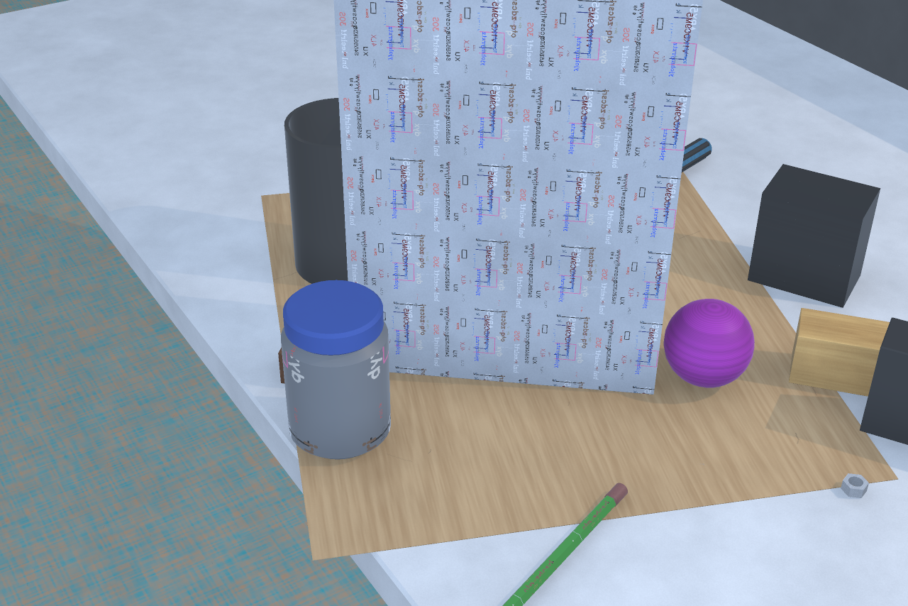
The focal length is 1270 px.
distance from camera to the spot at pixel x=338, y=274: 89.6 cm.
est. distance the jar near x=336, y=369 to the ball near x=709, y=343: 23.3 cm.
depth reading for the ball near x=709, y=343: 77.9 cm.
camera range to the spot at pixel x=325, y=531: 70.9 cm.
the nut near x=856, y=482 distance from the block near x=812, y=234: 20.1 cm.
the nut near x=856, y=482 observed depth: 74.0 cm.
camera-to-block near x=812, y=234 distance: 87.2 cm.
